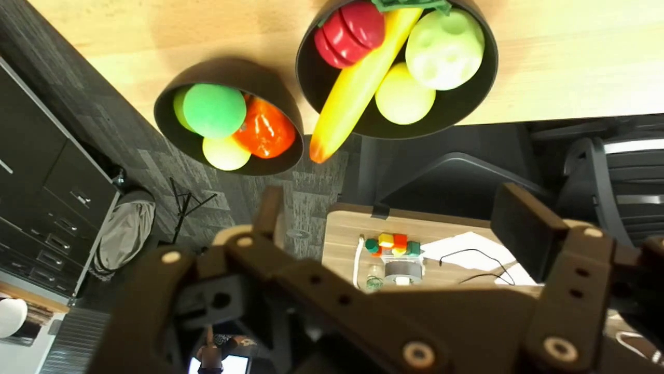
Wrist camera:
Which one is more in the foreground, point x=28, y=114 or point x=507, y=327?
Point x=507, y=327
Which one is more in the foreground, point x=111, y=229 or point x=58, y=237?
Point x=58, y=237
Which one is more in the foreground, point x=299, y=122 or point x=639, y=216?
Point x=299, y=122
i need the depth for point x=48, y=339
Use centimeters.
222cm
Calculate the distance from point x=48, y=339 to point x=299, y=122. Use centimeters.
260cm
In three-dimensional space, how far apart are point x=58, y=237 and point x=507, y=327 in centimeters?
229cm
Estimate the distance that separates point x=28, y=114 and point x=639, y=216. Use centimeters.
231cm
